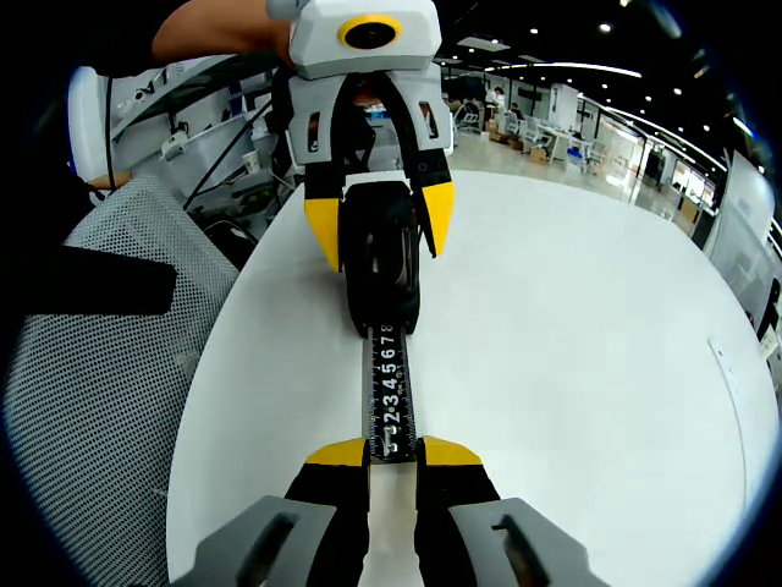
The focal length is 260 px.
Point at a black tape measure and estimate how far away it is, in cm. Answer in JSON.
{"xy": [392, 439], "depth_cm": 11.3}
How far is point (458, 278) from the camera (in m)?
0.213
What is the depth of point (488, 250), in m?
0.240
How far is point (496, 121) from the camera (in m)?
3.458
